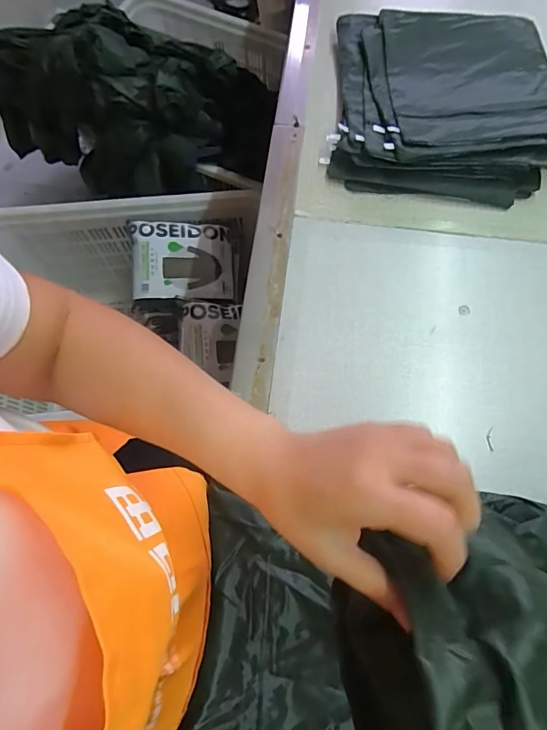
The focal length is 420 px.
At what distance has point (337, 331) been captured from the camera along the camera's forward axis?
53.4 cm

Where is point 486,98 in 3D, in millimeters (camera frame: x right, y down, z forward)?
(332, -414, 638)

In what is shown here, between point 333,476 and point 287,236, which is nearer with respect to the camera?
point 333,476

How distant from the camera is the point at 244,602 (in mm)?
411

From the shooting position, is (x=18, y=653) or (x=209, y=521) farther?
(x=209, y=521)

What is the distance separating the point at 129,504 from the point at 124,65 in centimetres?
114.8

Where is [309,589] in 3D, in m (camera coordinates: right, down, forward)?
(0.036, 0.220, 0.412)

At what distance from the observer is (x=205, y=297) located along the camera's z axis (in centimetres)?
111.3

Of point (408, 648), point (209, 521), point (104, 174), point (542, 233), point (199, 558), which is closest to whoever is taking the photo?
point (408, 648)

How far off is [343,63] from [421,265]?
1.235ft

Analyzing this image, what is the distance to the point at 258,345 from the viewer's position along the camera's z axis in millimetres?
525

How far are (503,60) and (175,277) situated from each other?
2.650 ft

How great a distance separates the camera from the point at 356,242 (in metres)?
0.576

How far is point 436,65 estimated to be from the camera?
2.220ft

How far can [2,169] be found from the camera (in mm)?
1571

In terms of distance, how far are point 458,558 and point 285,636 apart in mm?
285

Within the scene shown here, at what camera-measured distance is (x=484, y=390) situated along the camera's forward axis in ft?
1.632

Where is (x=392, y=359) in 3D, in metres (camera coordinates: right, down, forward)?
(0.150, -0.007, 0.521)

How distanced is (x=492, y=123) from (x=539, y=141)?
7.2 centimetres

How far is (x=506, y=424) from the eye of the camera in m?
0.482

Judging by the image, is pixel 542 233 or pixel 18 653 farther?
pixel 542 233

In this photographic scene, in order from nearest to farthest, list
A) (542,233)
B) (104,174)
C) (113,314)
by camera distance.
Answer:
(113,314), (542,233), (104,174)

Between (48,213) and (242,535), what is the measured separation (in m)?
1.034
